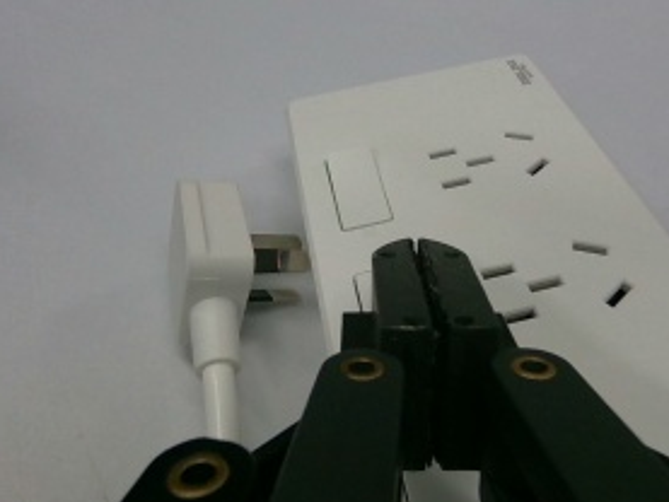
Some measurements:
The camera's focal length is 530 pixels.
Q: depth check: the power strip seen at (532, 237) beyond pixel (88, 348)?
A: No
